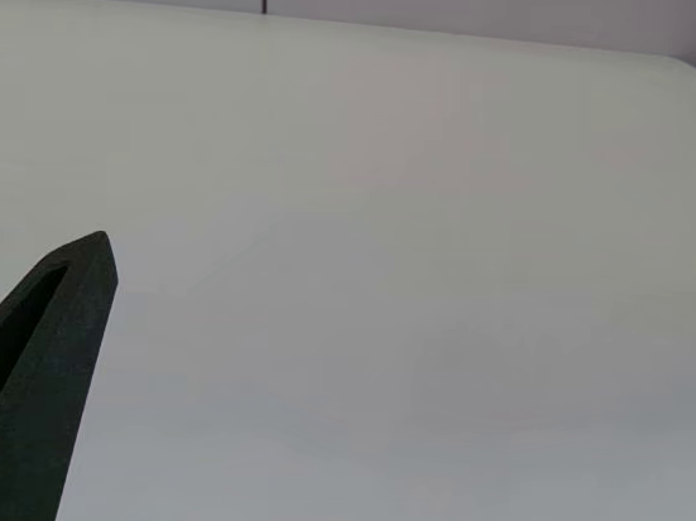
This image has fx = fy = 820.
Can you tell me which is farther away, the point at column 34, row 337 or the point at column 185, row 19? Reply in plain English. The point at column 185, row 19 is deeper.
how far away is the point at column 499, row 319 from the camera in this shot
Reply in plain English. The camera is 41.7 cm from the point at column 499, row 319.
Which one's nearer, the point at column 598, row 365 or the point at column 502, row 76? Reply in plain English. The point at column 598, row 365.
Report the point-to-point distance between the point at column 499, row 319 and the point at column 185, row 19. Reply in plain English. About 41.3 cm.
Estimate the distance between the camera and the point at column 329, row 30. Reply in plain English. That's 68.9 cm.
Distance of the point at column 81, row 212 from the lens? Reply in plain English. I'd say 46.2 cm.
